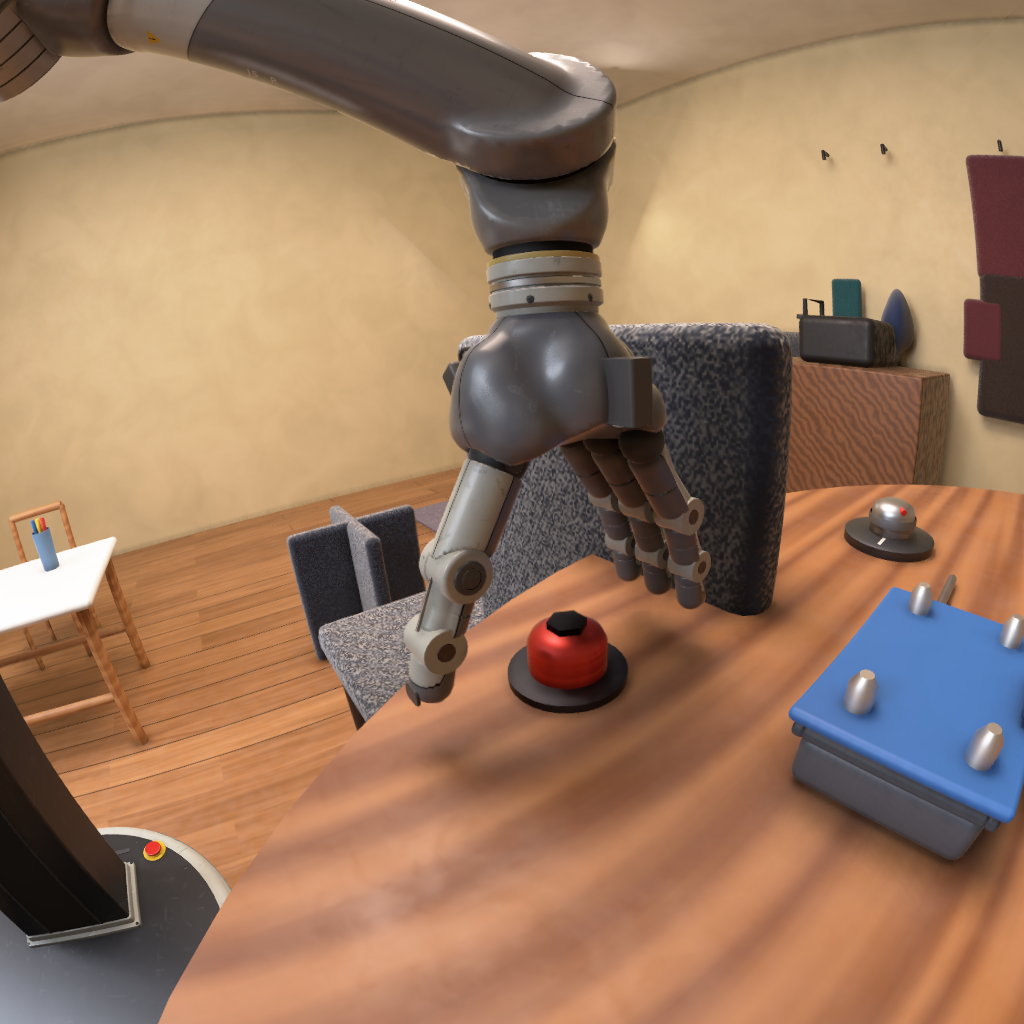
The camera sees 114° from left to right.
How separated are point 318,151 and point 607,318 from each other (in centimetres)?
255.1

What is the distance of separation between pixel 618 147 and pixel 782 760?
13.877ft

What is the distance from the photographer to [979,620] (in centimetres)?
23.1

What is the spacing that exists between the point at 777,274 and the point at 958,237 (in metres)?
1.161

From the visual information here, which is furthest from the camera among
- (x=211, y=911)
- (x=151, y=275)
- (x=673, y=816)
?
(x=151, y=275)

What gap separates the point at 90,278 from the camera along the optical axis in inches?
86.94

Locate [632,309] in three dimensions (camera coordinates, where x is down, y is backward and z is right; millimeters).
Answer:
(-1535, -3639, 914)

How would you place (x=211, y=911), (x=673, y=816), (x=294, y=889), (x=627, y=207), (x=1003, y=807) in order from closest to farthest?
1. (x=1003, y=807)
2. (x=294, y=889)
3. (x=673, y=816)
4. (x=211, y=911)
5. (x=627, y=207)

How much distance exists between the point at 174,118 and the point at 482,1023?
4.077 metres

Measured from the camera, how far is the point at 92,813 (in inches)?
34.89

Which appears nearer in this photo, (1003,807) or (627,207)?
(1003,807)

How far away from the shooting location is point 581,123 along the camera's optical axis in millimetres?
184

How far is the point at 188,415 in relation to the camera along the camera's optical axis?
2828mm

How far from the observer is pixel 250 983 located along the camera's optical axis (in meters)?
0.126

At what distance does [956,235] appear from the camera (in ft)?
5.339

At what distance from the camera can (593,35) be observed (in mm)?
2042

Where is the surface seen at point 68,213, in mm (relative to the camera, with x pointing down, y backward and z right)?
(-1860, -1976, -2763)

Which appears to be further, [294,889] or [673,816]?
[673,816]

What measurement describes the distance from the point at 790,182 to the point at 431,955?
344.4cm

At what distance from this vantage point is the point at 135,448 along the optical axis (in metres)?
2.664

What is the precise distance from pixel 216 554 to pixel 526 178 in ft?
9.822

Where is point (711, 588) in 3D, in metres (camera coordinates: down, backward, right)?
(0.062, -0.393, 0.161)
